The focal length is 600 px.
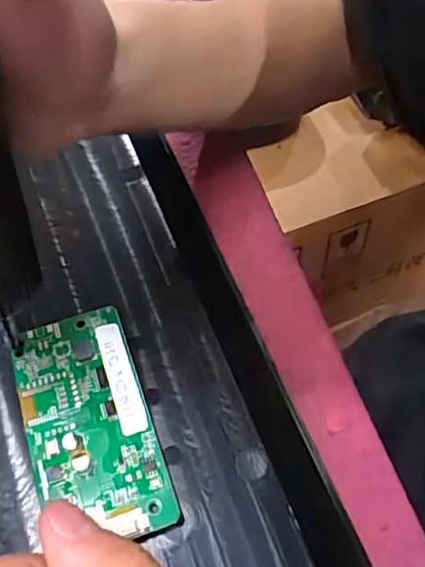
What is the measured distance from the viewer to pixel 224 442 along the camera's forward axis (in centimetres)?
23.8

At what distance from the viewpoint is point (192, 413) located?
24.4 centimetres

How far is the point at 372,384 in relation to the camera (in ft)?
1.43

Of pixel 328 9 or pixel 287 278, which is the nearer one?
pixel 287 278

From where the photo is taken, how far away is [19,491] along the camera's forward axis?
22.7 centimetres

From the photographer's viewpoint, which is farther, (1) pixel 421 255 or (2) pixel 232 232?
(1) pixel 421 255

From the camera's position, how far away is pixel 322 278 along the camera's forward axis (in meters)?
0.71

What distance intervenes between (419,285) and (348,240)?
255mm

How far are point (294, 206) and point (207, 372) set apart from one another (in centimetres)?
39.3

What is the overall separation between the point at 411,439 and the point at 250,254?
196mm

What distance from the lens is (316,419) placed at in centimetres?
24.6

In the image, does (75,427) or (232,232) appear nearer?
(75,427)

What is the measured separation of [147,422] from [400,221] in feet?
1.70

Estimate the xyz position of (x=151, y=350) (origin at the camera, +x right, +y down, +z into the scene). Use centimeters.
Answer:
(-2.7, 2.9, 25.9)

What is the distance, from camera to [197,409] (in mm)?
245

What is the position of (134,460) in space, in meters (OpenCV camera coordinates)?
(-0.030, 0.068, 0.227)

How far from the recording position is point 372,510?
0.23 m

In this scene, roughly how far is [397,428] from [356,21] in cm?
25.8

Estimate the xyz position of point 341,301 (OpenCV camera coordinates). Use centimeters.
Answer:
(16.6, 2.4, 78.2)

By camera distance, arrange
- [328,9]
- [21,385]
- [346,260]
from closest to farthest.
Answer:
[21,385], [328,9], [346,260]

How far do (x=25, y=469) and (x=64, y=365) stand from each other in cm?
4.3

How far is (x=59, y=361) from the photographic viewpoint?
24.9 cm

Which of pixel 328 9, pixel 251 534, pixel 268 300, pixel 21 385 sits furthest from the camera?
pixel 328 9
